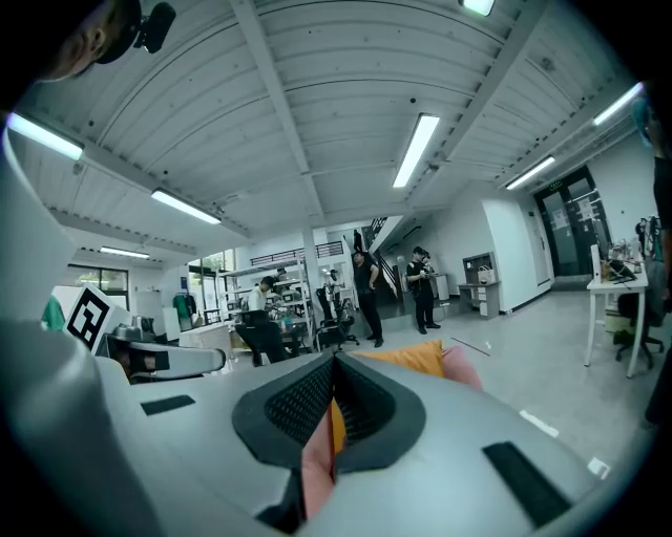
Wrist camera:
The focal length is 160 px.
Which is further off, the pillow at [404, 358] or the surface at [305, 217]?
The surface at [305, 217].

Could you check which is nearer to the camera, the surface at [229, 232] or the surface at [323, 265]?
The surface at [229, 232].

Estimate the camera's range to the surface at [404, 324]. A rough figure will do.
3.3 metres.

the depth at the surface at [467, 291]? A rough figure will do.
3.1 metres.

distance from camera to the surface at [399, 324]? A rough figure will do.
3.3 metres.

How far away from the viewer does the surface at [303, 194] sit? A rough figure will do.
2.6 metres.

